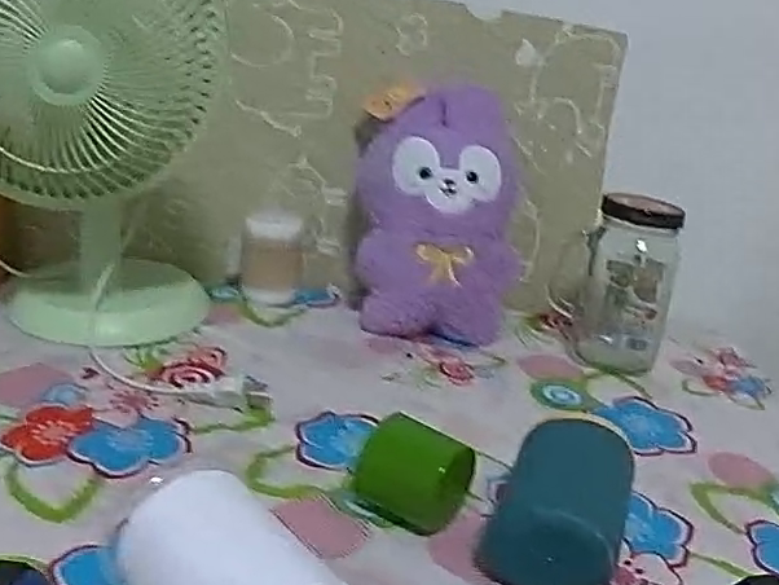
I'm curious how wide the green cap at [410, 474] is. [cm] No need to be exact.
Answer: It measures about 6 cm.
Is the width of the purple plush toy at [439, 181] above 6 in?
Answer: No
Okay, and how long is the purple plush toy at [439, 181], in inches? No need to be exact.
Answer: Somewhere around 9 in.
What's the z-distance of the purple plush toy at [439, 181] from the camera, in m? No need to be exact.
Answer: Close to 0.65 m.
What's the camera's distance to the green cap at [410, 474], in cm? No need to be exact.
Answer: About 40 cm.
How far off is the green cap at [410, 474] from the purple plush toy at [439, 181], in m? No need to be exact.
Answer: That's roughly 0.32 m.
